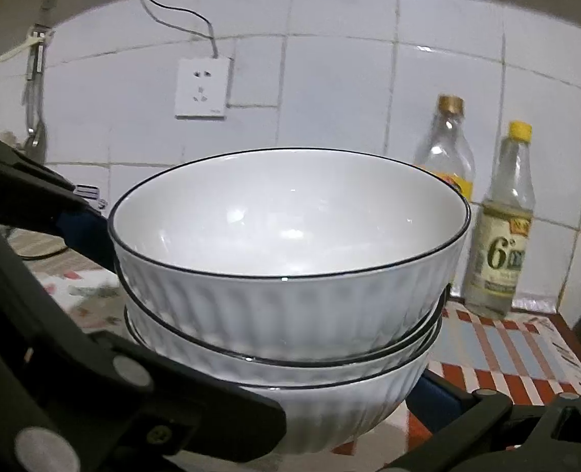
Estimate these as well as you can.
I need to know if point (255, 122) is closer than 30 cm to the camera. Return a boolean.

False

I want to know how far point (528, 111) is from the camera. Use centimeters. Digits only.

43.2

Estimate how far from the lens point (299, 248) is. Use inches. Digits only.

6.6

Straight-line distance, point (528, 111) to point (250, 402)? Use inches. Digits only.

21.0

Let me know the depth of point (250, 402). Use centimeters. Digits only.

7.5

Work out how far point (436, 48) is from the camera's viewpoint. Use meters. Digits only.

0.451

